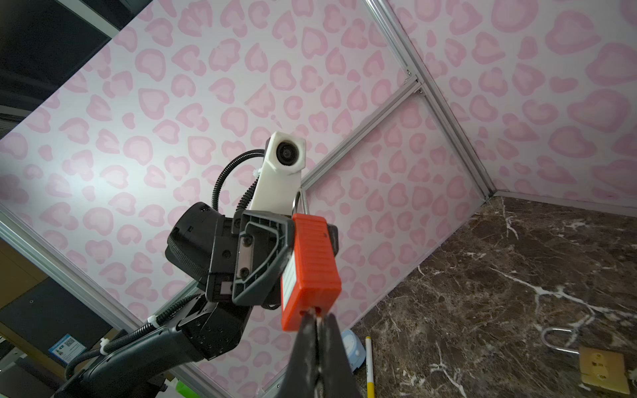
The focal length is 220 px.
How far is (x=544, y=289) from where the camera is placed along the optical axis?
15.85 inches

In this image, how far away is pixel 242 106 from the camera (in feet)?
1.955

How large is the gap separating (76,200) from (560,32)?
105.4 cm

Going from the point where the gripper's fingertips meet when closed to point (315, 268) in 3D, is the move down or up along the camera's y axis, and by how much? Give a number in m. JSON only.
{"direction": "up", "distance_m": 0.021}

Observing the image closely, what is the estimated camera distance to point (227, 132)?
0.601 meters

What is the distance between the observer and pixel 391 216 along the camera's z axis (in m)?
0.699

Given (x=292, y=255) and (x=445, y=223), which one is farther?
(x=445, y=223)

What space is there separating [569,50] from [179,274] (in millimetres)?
942

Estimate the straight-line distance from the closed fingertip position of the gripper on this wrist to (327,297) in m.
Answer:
0.013

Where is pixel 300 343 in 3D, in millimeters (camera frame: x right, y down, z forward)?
(-5, 45, 75)

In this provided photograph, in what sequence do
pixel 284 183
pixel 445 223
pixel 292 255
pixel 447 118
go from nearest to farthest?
pixel 292 255 → pixel 284 183 → pixel 447 118 → pixel 445 223

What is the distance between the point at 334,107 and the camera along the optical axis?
62.7cm

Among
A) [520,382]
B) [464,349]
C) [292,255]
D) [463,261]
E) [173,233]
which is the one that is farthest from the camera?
[463,261]

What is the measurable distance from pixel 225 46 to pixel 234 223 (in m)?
0.574

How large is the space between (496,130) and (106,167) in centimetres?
99.3

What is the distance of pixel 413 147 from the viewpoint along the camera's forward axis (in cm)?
67.3

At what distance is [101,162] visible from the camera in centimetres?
56.8

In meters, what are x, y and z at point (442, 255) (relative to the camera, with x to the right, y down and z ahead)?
(0.349, 0.144, 0.623)

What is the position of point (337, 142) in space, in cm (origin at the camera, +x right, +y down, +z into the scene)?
(6.0, -15.5, 64.2)

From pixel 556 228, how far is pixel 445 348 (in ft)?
1.089

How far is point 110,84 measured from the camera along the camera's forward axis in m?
0.548

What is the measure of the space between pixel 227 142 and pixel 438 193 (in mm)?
648

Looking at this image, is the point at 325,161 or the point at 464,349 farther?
the point at 325,161

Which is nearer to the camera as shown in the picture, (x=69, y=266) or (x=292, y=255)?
(x=292, y=255)

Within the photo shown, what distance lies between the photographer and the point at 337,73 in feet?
2.015

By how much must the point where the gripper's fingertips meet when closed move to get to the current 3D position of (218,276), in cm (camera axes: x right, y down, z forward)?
(-7.7, 0.6, 8.2)

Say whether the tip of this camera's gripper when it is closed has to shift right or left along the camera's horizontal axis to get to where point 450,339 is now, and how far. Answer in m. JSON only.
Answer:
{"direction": "right", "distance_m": 0.269}
